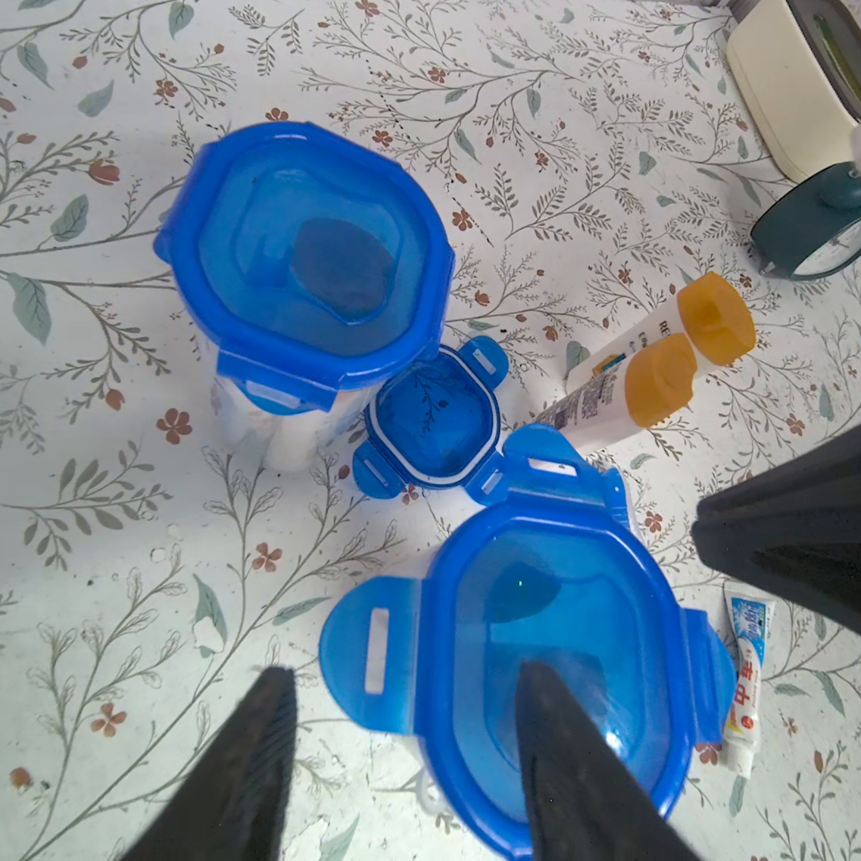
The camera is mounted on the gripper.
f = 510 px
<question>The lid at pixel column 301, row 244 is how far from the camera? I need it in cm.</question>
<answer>16.0 cm</answer>
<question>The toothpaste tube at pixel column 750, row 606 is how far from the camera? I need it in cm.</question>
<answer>32.3 cm</answer>
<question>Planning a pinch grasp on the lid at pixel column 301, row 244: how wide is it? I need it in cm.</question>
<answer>8.6 cm</answer>
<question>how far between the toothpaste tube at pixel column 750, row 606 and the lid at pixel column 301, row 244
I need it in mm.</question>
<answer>341 mm</answer>
